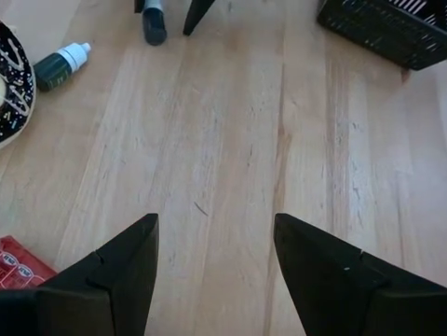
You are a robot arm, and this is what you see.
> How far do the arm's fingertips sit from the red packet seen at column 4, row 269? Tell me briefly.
About 0.118 metres from the red packet seen at column 4, row 269.
